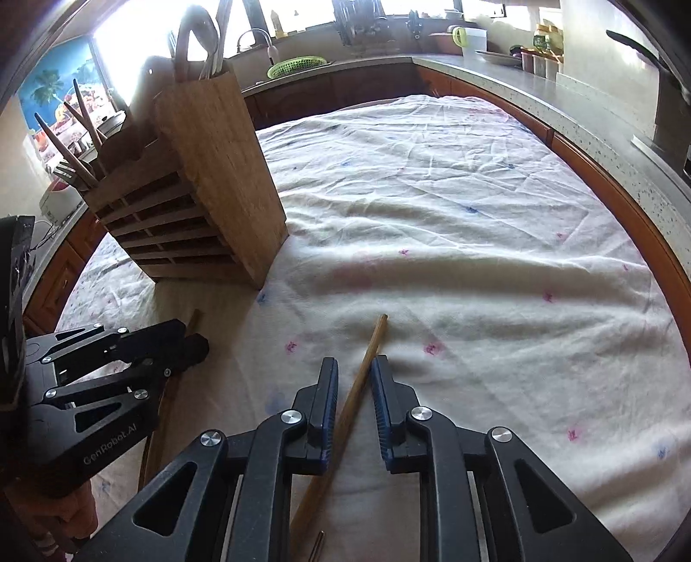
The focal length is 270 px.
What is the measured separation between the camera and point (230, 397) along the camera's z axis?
0.124 metres

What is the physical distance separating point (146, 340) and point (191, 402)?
0.044 meters

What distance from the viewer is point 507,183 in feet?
0.600

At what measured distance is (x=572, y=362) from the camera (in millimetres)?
96

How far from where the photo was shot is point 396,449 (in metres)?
0.070

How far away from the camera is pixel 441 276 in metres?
0.140

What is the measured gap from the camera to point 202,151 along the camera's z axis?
99mm

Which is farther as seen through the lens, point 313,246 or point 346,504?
point 313,246

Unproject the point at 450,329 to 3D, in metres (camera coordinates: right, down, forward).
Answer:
(0.049, 0.016, 0.124)

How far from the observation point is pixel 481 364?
0.110 m

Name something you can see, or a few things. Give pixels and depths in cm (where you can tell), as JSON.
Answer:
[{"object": "green basket", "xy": [295, 67]}, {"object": "cloth", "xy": [475, 216], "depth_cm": 16.4}, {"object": "thin dark stick", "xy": [319, 545]}, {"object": "slatted wooden utensil holder", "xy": [215, 173], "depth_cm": 11.2}]

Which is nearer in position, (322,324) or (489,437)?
(489,437)

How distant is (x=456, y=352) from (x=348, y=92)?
1121mm

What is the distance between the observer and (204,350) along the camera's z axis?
14.1 centimetres

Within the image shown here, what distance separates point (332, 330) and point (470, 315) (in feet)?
0.234

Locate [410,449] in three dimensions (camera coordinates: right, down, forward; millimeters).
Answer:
(18, 46, 69)

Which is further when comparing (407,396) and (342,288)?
(342,288)

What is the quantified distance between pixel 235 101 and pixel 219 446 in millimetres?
161
